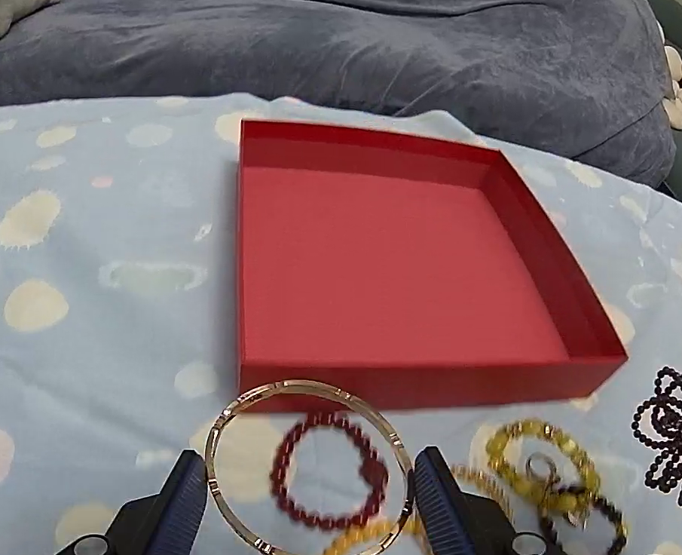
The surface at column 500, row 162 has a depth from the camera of 0.416 m.
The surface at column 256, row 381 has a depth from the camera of 0.211 m.
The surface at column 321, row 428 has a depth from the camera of 0.238 m.
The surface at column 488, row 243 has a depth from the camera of 0.386 m.
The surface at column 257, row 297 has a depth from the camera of 0.292 m.
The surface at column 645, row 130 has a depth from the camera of 1.060 m.
